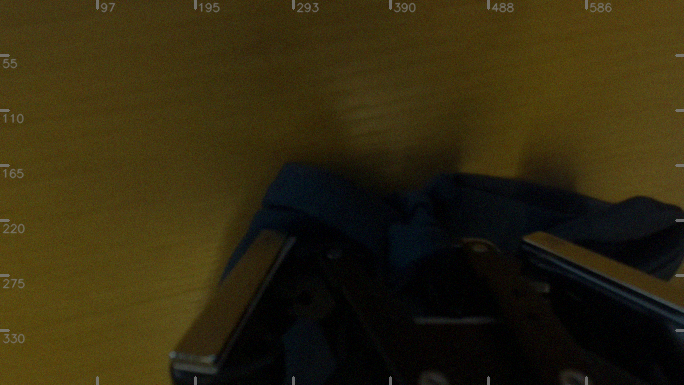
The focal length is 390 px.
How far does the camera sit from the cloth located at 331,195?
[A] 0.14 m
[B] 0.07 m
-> [A] 0.14 m
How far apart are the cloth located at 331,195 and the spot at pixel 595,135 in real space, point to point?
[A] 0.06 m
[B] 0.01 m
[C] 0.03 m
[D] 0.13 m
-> [D] 0.13 m
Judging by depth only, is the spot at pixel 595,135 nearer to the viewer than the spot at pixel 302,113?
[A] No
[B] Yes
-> [A] No
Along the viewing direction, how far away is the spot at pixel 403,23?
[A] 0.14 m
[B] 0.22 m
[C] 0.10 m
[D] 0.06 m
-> [A] 0.14 m
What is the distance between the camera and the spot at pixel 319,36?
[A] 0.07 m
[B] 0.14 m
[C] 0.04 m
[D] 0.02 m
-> [B] 0.14 m
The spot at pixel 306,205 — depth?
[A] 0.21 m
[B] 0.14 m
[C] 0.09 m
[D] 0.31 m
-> [B] 0.14 m
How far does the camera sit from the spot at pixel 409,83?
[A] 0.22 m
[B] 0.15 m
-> [B] 0.15 m
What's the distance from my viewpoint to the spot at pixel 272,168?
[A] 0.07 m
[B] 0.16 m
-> [B] 0.16 m
